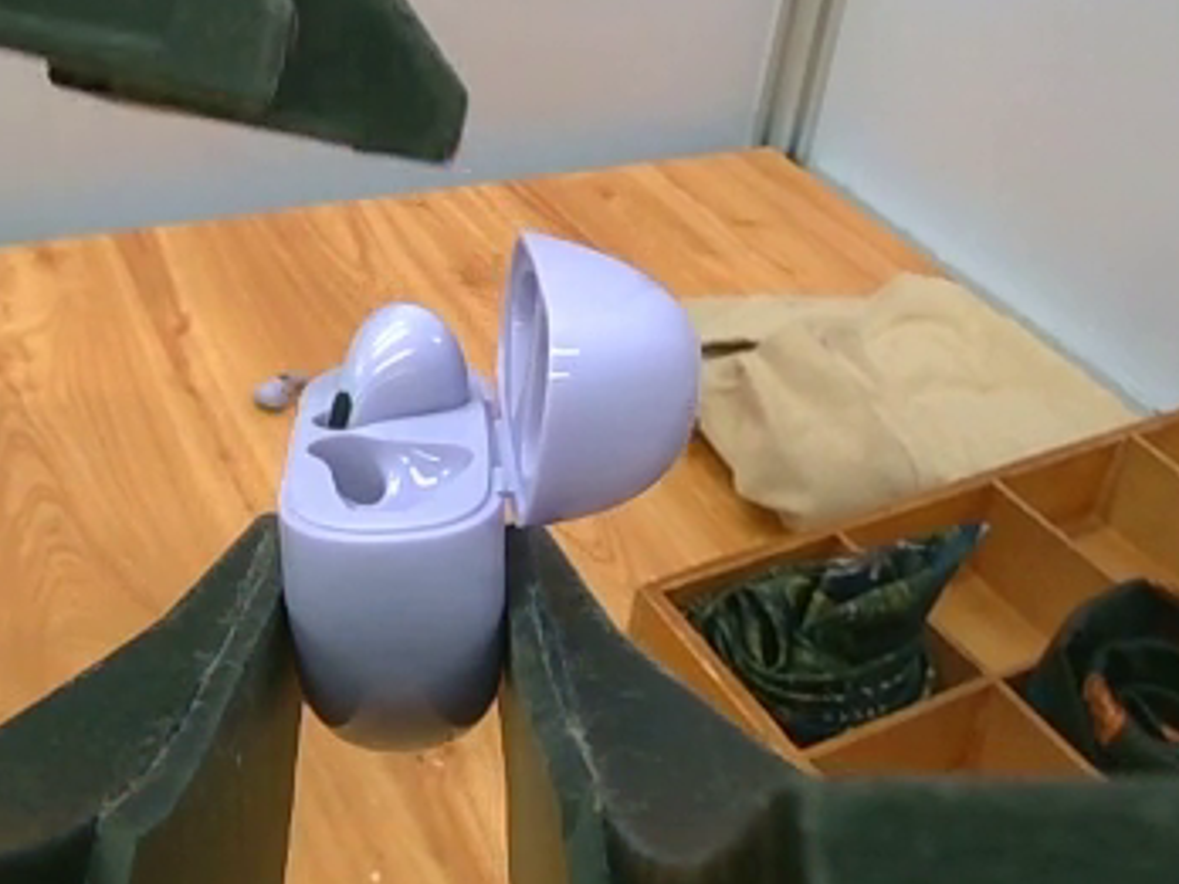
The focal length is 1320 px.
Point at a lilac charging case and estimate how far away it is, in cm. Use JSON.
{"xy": [398, 509], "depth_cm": 11.5}
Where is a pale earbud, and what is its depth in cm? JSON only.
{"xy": [408, 370], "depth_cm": 13.4}
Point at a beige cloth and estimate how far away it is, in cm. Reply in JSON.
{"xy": [845, 408], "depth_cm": 56.9}
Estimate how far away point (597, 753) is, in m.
0.083
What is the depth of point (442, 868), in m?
0.429
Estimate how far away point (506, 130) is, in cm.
87.0
